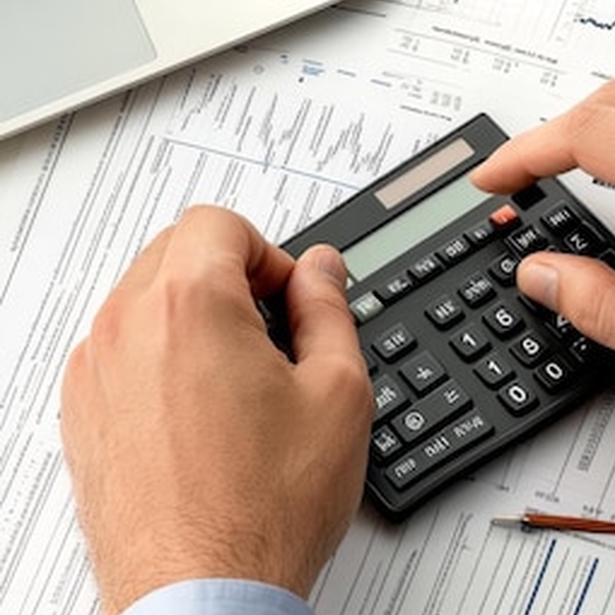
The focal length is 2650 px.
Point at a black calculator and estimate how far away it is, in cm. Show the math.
Pixel: (459, 312)
Edges: (449, 481), (478, 114)
Size in pixels = √((478 - 449)² + (481 - 114)²) = 368 px
Actual size ≈ 13.8 cm
Distance from the camera = focal length × actual size / size in pixels = 2650 × 13.8 / 368 = 99.4 cm
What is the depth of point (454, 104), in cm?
106.3
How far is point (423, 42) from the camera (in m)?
1.08
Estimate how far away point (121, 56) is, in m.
1.06
